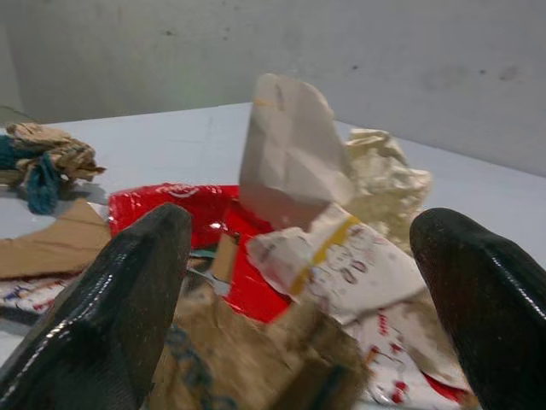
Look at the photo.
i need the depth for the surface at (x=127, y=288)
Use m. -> Estimated at 0.062 meters.
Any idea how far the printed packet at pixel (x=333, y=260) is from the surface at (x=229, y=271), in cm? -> I get 6.2 centimeters.
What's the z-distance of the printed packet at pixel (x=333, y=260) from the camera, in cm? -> Roughly 19.8 centimeters.
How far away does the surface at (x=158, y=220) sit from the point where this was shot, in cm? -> I'd say 8.3 centimeters.
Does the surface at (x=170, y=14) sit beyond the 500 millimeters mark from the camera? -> Yep.
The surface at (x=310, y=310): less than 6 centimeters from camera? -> Nope.
